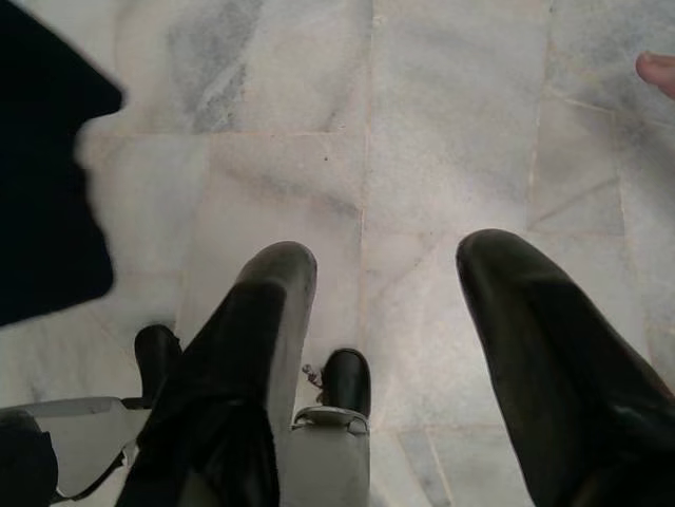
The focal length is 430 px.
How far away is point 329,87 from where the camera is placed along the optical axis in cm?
68.7

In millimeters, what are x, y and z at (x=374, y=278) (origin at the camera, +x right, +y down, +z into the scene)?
(57, 43, 662)

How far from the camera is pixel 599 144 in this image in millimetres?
664

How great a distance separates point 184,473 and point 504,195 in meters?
0.672

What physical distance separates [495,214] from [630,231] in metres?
0.206

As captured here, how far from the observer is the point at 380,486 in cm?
63.5

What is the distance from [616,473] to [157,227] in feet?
2.351

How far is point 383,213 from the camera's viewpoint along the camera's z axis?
2.209 ft

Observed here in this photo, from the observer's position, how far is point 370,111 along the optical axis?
0.681 m

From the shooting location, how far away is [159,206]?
2.304 feet

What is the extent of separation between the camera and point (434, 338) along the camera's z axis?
2.105 feet

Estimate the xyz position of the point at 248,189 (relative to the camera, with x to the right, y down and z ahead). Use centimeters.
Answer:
(-14.6, -9.9, 69.1)

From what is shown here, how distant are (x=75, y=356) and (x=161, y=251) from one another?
219 millimetres

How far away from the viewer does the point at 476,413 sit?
24.85 inches

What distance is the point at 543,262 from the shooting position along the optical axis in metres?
0.096

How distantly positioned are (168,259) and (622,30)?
0.815 metres

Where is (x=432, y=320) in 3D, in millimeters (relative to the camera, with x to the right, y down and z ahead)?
(143, 106, 646)

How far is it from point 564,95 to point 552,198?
0.541 ft
